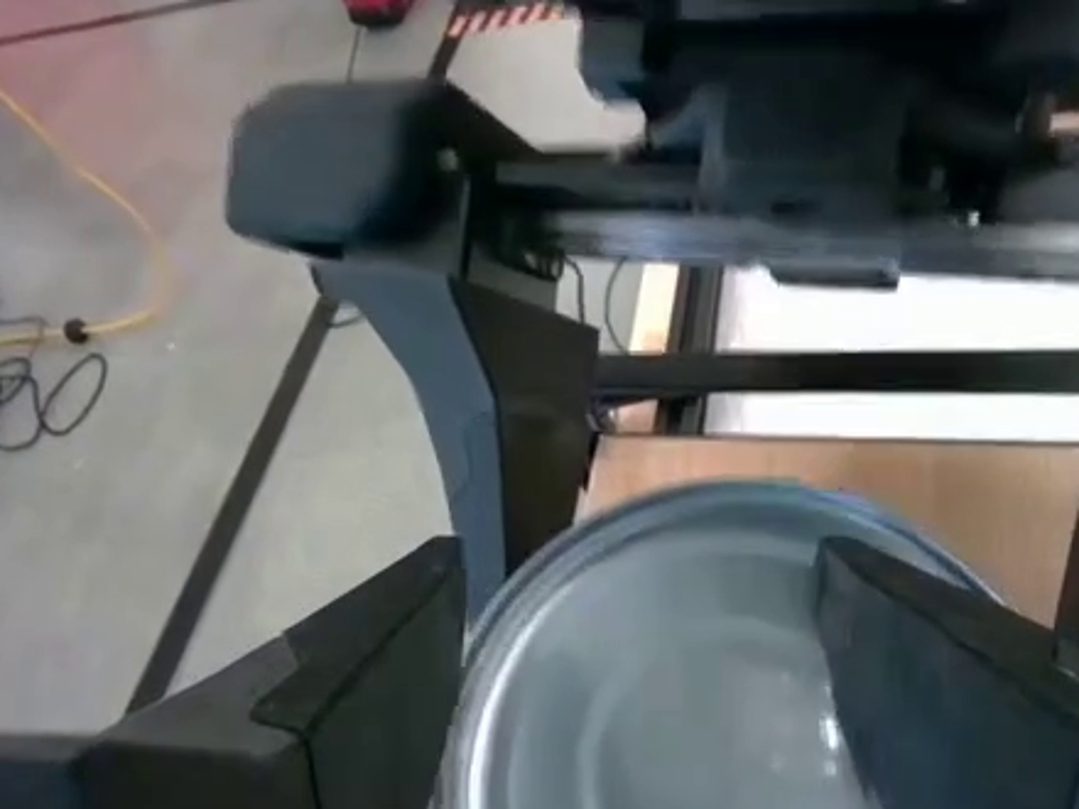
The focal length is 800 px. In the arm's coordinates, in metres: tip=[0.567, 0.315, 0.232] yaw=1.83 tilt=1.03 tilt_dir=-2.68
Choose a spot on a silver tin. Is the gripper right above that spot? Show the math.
Silver tin: at (763, 668)
Spot straight below the gripper: (658, 593)
Gap right in the image ≈ 0.013 m
Gap up in the image ≈ -0.011 m
Image right, in the arm's axes = (cos(yaw), sin(yaw)) = (cos(1.83), sin(1.83)) = (-0.256, 0.967)
Image up, in the arm's axes = (-sin(yaw), cos(yaw)) = (-0.967, -0.256)
Move = gap right · image right + gap up · image up = 0.013 · (-0.256, 0.967) + (-0.011) · (-0.967, -0.256) = (0.007, 0.015) m
Goal = tip + move = (0.567, 0.315) + (0.007, 0.015) = (0.574, 0.330) m
Distance to move = √(0.007² + 0.015²) = 0.017 m
Lined up (within 0.02 m)? 0.017 < 0.02, so yes
